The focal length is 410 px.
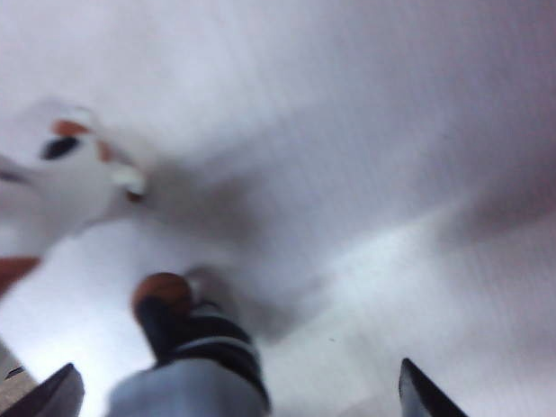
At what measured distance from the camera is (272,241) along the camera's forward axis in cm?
12.0

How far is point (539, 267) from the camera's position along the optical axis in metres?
0.130

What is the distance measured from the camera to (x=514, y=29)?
0.359 ft

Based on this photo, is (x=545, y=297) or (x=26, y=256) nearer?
(x=26, y=256)

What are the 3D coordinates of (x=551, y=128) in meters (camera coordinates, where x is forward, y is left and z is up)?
(0.118, -0.079, 0.023)

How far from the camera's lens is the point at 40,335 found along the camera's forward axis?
0.120 m

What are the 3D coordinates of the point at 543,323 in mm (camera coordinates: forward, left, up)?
(136, -88, -38)

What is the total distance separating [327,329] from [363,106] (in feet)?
0.225

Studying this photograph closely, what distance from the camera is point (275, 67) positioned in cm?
10.7

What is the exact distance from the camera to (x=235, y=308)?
124mm

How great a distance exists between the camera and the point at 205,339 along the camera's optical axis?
9.2 cm

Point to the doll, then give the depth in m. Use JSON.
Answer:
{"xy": [200, 371], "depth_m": 0.076}

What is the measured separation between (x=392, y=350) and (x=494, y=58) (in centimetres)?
9.2

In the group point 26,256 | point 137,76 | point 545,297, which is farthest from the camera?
point 545,297

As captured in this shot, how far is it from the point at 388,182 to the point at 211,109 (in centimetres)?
5.4

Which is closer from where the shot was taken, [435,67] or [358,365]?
[435,67]

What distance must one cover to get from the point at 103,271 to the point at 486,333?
0.122 meters

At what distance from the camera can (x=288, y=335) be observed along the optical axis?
0.421 ft
